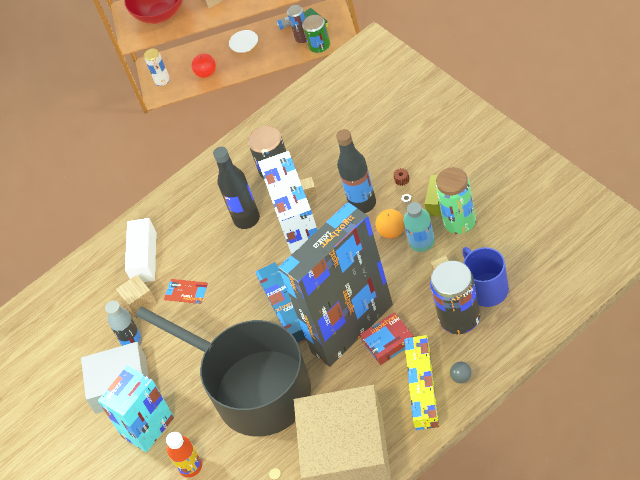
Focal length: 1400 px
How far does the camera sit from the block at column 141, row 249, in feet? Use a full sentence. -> In camera coordinates, the block at column 141, row 249 has a depth of 9.8 ft.
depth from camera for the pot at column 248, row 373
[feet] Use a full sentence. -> The camera sees the pot at column 248, row 373 at a depth of 9.3 ft.
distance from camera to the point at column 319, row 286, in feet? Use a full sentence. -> The point at column 319, row 286 sits 8.6 ft from the camera.
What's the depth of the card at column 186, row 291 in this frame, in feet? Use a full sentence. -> The image puts the card at column 186, row 291 at a depth of 9.8 ft.
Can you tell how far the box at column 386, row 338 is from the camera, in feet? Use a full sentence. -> The box at column 386, row 338 is at a depth of 9.1 ft.
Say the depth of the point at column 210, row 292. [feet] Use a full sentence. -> The point at column 210, row 292 has a depth from the camera of 9.7 ft.
